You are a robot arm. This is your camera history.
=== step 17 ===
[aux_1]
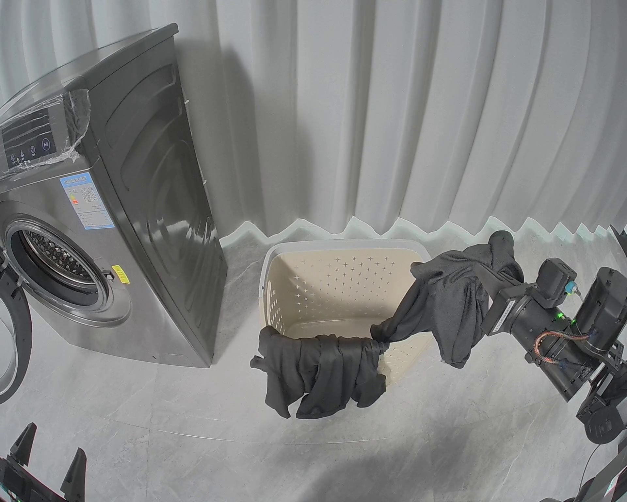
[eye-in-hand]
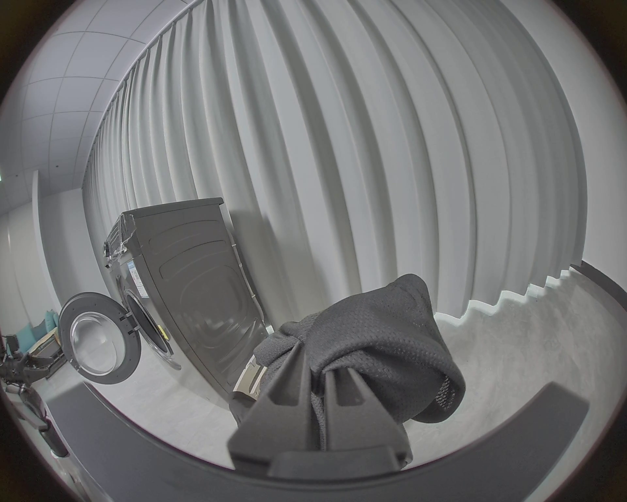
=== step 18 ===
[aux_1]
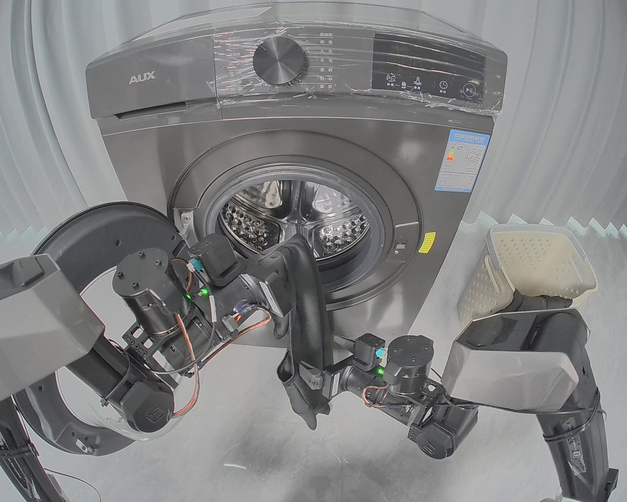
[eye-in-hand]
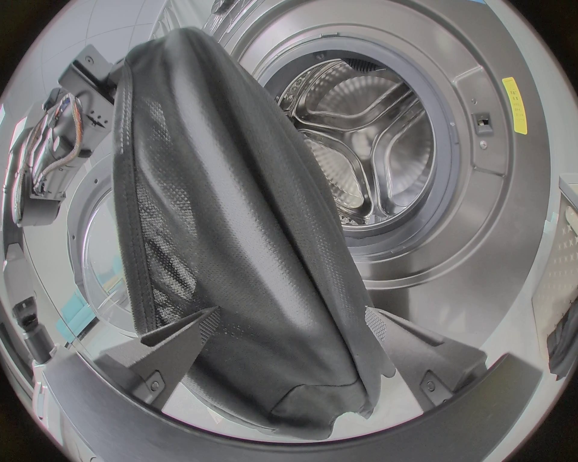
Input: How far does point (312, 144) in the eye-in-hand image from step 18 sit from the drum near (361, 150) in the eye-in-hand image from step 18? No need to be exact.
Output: 169 mm
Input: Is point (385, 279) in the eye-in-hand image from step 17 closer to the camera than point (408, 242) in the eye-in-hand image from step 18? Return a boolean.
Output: false
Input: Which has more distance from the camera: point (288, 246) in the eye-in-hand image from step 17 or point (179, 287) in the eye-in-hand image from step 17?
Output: point (288, 246) in the eye-in-hand image from step 17
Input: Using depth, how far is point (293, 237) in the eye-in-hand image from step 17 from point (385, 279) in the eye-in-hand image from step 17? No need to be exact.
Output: 459 mm
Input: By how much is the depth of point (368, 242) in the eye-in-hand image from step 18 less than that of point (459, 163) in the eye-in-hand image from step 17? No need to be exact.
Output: 252 mm
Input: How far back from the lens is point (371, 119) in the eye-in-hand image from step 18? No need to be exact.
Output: 321 mm
